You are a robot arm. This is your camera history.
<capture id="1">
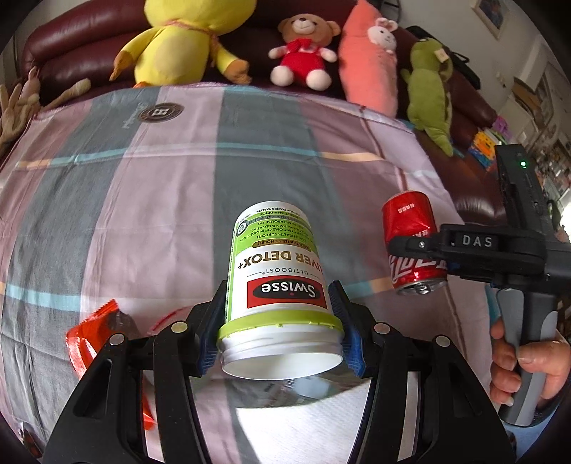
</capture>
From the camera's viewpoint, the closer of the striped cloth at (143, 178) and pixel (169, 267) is pixel (169, 267).
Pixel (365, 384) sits 4 inches from the camera.
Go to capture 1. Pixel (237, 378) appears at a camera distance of 5 inches.
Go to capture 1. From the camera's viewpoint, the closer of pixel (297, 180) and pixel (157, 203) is pixel (157, 203).
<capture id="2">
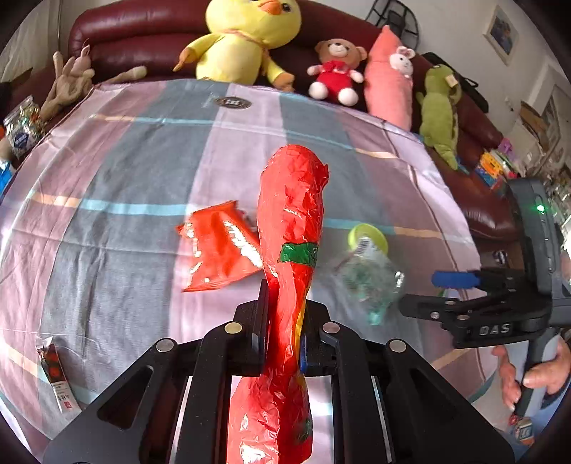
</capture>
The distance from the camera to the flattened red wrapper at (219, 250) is 7 inches.
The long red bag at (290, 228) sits 4 inches from the camera.
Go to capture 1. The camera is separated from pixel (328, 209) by 10 inches.
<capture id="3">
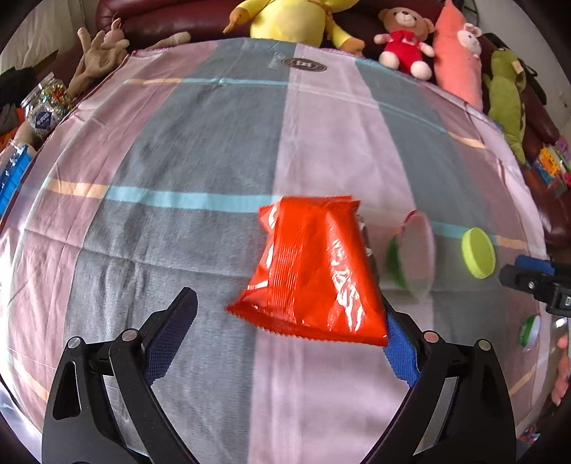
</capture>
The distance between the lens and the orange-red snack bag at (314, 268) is 4 inches.
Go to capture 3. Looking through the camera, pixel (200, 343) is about 4 inches away.
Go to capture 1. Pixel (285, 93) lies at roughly 15 inches from the camera.
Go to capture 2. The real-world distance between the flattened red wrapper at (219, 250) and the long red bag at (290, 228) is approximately 4 inches.
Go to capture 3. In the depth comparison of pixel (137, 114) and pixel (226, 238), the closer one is pixel (226, 238).
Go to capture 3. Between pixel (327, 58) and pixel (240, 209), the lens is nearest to pixel (240, 209).
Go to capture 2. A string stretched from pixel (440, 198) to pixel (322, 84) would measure 22 inches.
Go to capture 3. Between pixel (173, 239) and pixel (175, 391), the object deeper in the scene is pixel (173, 239).
